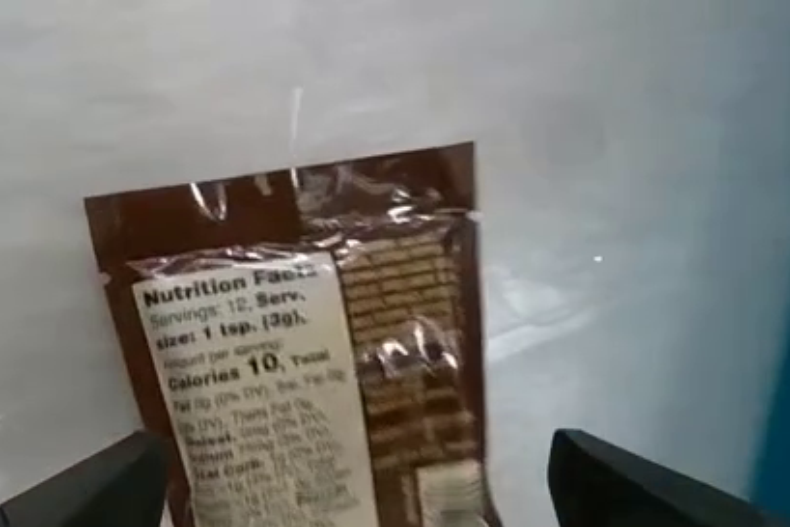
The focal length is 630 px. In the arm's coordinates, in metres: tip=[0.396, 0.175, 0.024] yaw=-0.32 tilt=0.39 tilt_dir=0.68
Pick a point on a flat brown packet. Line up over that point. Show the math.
Flat brown packet: at (313, 388)
Where the gripper would land: (338, 445)
Gap right in the picture ≈ -0.005 m
Gap up in the picture ≈ 0.011 m
Picture right, in the arm's axes = (cos(yaw), sin(yaw)) = (cos(-0.32), sin(-0.32)) = (0.949, -0.315)
Picture up, in the arm's axes = (-sin(yaw), cos(yaw)) = (0.315, 0.949)
Move = gap right * picture right + gap up * picture up = -0.005 * (0.949, -0.315) + 0.011 * (0.315, 0.949) = (-0.001, 0.012) m
New position = tip + move = (0.396, 0.175) + (-0.001, 0.012) = (0.395, 0.187) m
Distance to move = sqrt((-0.001)^2 + 0.012^2) = 0.012 m
Lined up already (within 0.02 m)? 0.012 < 0.02, so yes
